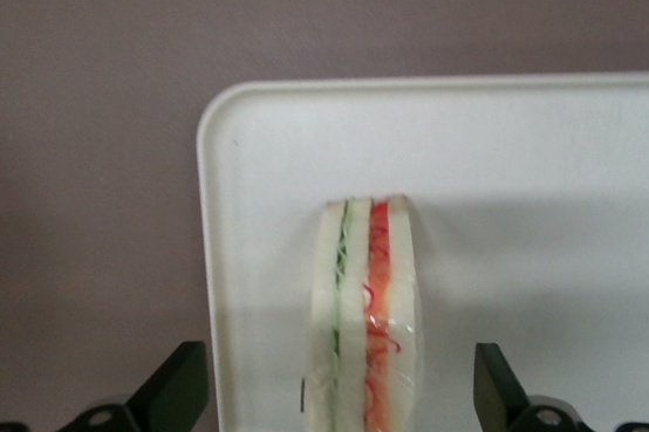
camera image wise should i go up or down to be aiming at the tray located at (562, 187)
Tell me briefly.
Up, in the image.
How far are the pincers' tips from the sandwich located at (360, 338)? Answer in a sentence.
The fingertips are 2.0 cm from the sandwich located at (360, 338).
quick check: the tray located at (562, 187) left or right of the tool tip
Tell me briefly.
The tray located at (562, 187)? right.
Still short of the tray located at (562, 187) after the jaws advance 6.7 cm straight ahead?
yep
